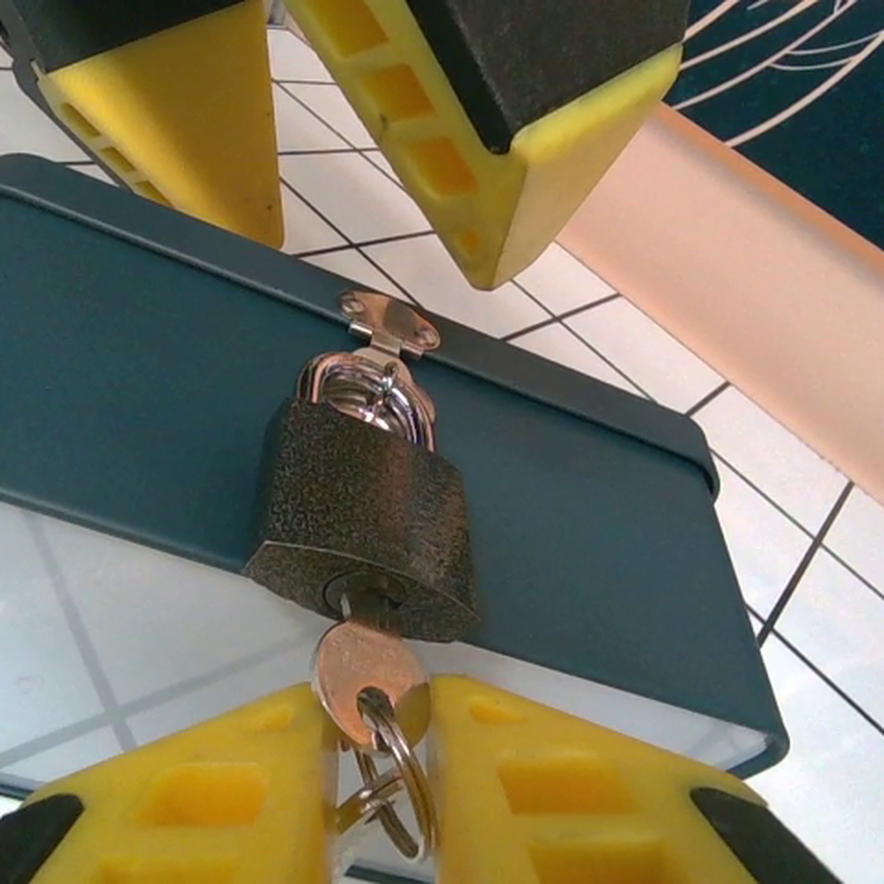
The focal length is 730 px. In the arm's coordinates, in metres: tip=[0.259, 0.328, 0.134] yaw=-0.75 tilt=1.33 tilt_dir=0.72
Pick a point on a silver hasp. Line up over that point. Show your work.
Silver hasp: pixel (391, 330)
Where the gripper would land: (378, 718)
Gap right in the picture: about -0.002 m
Gap up in the picture: about 0.069 m
Picture right, in the arm's axes = (cos(yaw), sin(yaw)) = (cos(-0.75), sin(-0.75)) = (0.732, -0.682)
Picture up, in the arm's axes = (-sin(yaw), cos(yaw)) = (0.682, 0.732)
Move = gap right * picture right + gap up * picture up = -0.002 * (0.732, -0.682) + 0.069 * (0.682, 0.732) = (0.046, 0.052) m
New position = tip + move = (0.259, 0.328) + (0.046, 0.052) = (0.305, 0.380) m
Length of the move = sqrt(0.046^2 + 0.052^2) = 0.069 m
Already lined up (within 0.02 m)? 0.069 >= 0.02, so no
